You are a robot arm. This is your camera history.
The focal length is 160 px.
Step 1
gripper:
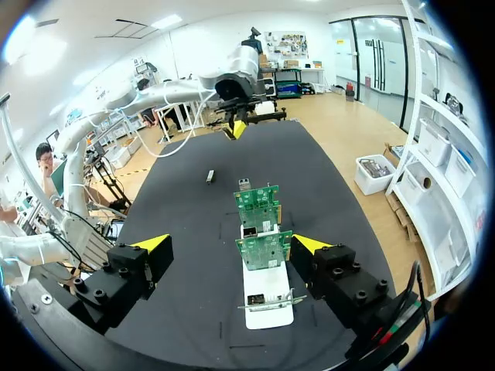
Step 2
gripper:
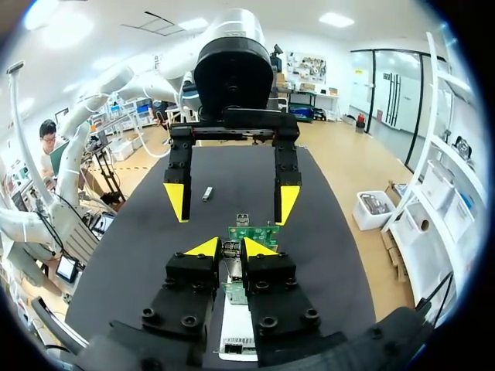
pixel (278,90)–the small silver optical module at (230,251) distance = 2484 millimetres
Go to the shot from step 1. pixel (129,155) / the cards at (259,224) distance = 3289 millimetres
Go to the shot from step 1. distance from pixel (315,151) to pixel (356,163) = 1019 millimetres
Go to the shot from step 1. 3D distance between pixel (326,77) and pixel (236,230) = 4339 millimetres
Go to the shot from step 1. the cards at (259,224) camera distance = 281 millimetres
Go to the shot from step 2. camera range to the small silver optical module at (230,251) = 120 millimetres
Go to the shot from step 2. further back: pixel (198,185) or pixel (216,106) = pixel (198,185)
